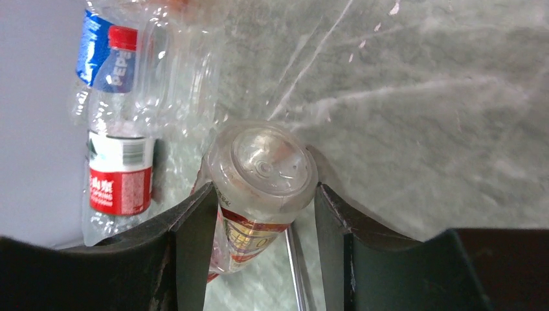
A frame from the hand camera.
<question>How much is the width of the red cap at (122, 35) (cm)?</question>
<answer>To grasp the red cap at (122, 35), the gripper must open about 2.6 cm.</answer>
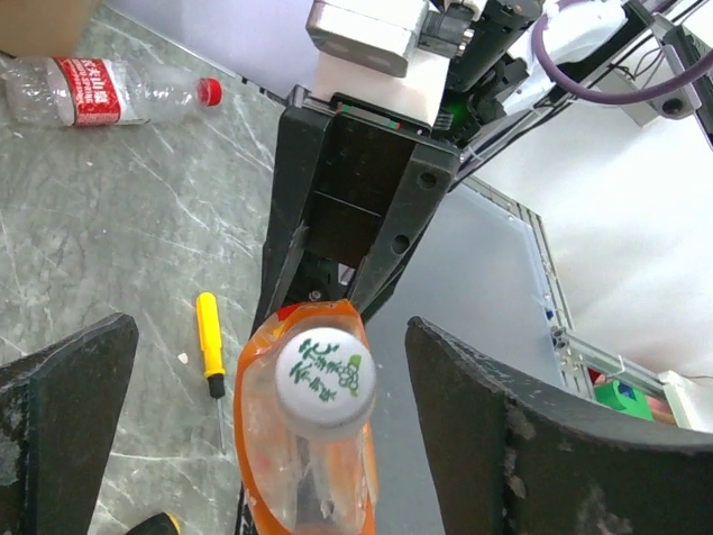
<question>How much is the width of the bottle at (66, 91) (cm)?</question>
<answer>To grasp the bottle at (66, 91), the gripper must open about 6.6 cm.</answer>
